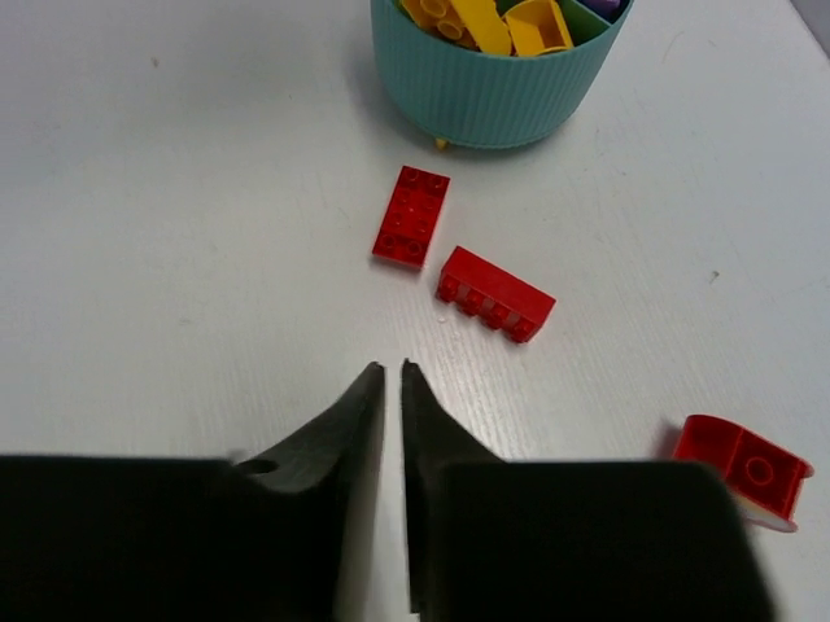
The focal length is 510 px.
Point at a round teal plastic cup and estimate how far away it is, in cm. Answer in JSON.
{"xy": [468, 97], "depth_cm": 27.8}
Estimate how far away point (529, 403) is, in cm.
29.1
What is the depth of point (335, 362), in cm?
29.4
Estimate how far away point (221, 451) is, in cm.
27.5
